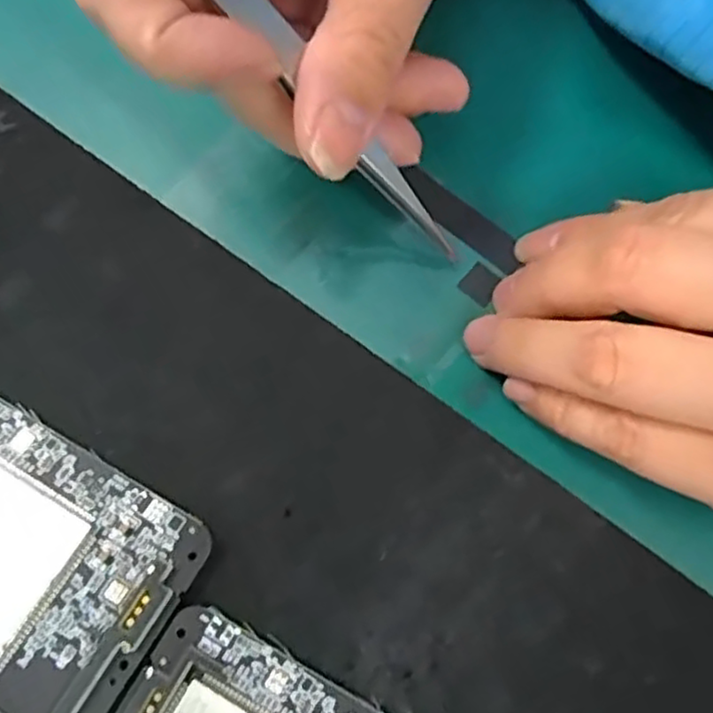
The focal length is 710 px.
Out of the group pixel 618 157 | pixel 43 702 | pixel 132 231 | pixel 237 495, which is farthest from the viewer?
pixel 618 157

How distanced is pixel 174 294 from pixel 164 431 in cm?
3.5

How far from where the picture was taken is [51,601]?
0.14 m

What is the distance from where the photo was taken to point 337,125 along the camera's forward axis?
157 mm

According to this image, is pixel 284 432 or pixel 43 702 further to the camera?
pixel 284 432

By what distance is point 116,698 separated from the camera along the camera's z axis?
5.51 inches

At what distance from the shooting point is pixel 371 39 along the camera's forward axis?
6.13 inches

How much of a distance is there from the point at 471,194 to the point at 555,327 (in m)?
0.06

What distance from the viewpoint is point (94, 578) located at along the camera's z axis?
14.7cm

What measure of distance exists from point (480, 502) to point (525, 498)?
0.036 ft

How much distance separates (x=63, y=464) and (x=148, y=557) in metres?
0.03

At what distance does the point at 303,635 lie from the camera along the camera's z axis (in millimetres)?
150

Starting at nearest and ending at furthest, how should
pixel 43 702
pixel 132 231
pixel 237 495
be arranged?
pixel 43 702 < pixel 237 495 < pixel 132 231

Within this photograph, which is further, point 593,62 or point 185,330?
point 593,62

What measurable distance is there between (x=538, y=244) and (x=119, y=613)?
0.14 m

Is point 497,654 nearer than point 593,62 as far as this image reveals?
Yes

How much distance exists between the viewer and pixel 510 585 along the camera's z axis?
15.9 centimetres

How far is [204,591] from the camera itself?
150 mm

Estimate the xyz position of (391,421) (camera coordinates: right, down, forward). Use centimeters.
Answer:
(0.8, 1.6, 17.1)

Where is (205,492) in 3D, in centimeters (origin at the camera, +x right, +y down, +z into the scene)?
(-3.4, 3.1, 16.0)

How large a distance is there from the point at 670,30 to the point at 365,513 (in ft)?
0.48

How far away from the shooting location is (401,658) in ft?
0.49

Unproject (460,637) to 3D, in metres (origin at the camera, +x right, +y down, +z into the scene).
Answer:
(0.023, 0.061, 0.154)
